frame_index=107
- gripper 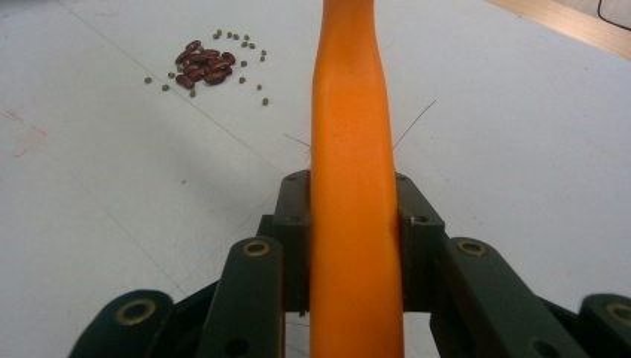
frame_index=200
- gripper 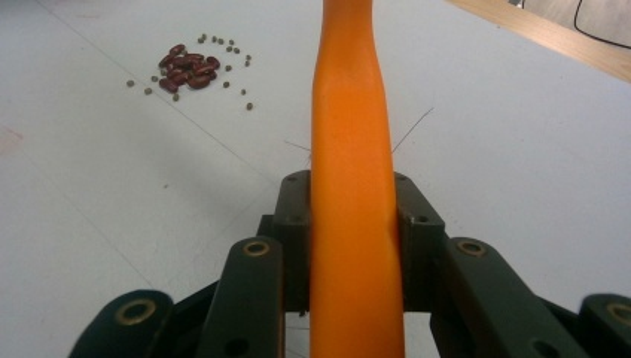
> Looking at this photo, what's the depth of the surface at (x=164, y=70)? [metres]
0.260
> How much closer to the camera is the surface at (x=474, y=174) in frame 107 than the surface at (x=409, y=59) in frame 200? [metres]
0.070
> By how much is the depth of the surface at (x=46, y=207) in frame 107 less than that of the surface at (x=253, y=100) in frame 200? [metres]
0.056
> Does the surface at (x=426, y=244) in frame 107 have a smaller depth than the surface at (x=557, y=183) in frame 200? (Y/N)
Y
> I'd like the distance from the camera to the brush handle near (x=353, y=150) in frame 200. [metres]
0.094
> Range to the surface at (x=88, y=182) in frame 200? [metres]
0.205
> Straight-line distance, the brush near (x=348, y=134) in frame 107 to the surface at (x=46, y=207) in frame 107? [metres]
0.205
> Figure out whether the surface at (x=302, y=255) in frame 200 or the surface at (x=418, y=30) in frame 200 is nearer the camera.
surface at (x=302, y=255) in frame 200
